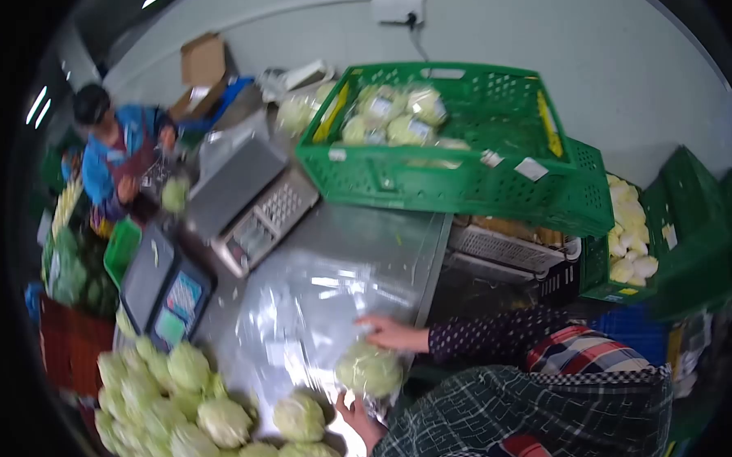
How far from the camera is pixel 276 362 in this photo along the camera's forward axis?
0.532 metres

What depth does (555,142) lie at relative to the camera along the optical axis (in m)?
0.428

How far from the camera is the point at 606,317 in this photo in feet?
3.311

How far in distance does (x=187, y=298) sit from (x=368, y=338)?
0.548 metres

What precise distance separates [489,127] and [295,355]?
88.6 cm

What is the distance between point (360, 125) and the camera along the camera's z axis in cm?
67.3

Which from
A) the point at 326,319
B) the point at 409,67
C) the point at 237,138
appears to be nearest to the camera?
the point at 326,319

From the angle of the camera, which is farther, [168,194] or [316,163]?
[168,194]

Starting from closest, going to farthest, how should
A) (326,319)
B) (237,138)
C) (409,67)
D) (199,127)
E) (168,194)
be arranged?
(326,319)
(409,67)
(168,194)
(237,138)
(199,127)

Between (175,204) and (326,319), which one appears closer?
(326,319)

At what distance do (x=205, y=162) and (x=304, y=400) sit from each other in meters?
0.954

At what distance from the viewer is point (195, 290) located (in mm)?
602

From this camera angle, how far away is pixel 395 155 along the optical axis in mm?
511

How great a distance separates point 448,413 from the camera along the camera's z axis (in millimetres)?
204

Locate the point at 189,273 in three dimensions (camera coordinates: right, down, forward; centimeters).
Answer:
(-53.1, 13.9, 60.4)

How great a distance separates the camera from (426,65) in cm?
61.8

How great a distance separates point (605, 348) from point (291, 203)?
72.3 centimetres

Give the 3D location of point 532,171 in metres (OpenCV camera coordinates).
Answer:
(0.310, -0.106, 0.384)

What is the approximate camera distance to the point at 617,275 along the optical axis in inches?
24.15

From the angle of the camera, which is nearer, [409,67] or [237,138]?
[409,67]

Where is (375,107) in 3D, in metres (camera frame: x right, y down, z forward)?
(0.024, -0.355, 0.675)

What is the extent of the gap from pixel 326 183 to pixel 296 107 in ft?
1.188

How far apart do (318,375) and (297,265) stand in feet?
0.945
